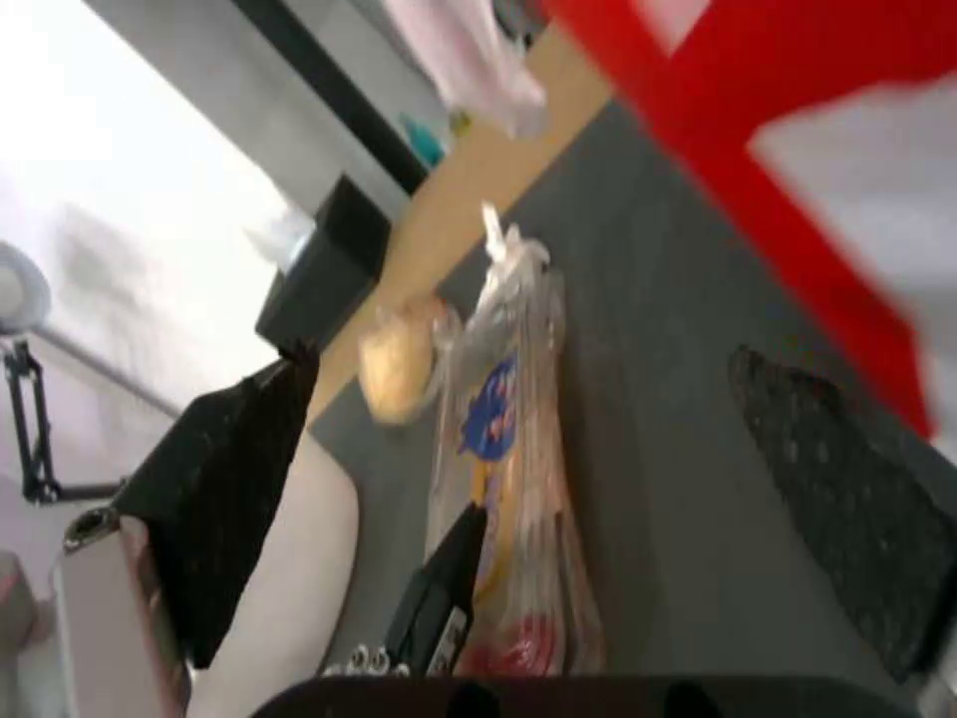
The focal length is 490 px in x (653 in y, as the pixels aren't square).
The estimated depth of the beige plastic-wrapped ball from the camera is 0.416m.
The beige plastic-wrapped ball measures 0.067m across.
